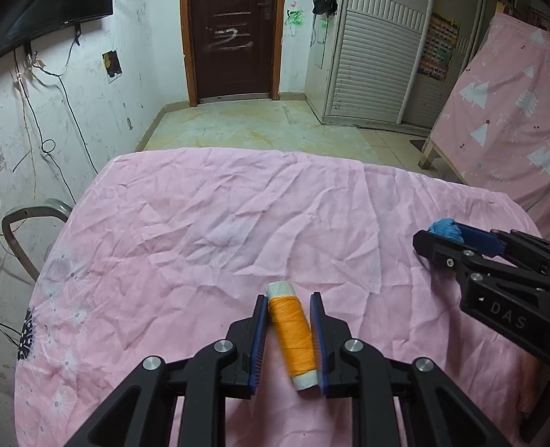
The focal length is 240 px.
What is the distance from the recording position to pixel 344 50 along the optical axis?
4.289 ft

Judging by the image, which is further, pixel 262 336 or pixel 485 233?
pixel 485 233

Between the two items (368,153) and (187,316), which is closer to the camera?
(187,316)

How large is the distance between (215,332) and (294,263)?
0.063m

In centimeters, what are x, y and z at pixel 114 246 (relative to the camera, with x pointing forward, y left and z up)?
(14.3, 11.9, -1.4)

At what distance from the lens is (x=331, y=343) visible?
3.10 inches

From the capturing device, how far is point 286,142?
63.30 inches

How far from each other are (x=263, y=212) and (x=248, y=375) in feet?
0.381

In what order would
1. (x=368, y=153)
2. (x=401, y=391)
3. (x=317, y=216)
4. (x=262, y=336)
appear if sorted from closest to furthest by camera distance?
(x=401, y=391), (x=262, y=336), (x=317, y=216), (x=368, y=153)

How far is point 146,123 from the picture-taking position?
5.397 ft

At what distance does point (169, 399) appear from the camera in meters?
0.059

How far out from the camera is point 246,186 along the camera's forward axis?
182 millimetres

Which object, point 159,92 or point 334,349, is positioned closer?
point 334,349

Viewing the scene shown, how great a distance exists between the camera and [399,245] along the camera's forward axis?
0.502 ft

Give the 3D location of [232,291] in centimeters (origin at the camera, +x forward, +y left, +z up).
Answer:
(12.9, 2.5, -3.8)

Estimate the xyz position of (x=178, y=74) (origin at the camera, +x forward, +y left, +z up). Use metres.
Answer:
(1.795, 0.936, 1.450)

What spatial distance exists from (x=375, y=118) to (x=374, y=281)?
6.873 feet

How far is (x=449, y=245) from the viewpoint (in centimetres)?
11.8

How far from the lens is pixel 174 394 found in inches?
2.49

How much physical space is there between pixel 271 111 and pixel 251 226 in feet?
6.789

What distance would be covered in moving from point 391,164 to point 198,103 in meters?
1.895

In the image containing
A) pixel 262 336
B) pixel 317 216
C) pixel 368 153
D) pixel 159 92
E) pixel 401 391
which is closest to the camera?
pixel 401 391

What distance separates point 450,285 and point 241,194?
0.567 ft
